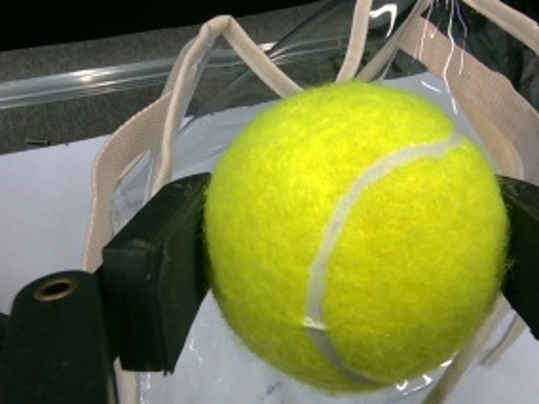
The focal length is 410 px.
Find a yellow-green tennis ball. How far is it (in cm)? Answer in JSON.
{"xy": [355, 220], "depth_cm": 6.9}
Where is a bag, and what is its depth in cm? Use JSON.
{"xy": [414, 33], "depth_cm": 29.9}
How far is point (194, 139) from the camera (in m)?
0.37
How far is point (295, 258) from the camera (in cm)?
7.0
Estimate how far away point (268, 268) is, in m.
0.07
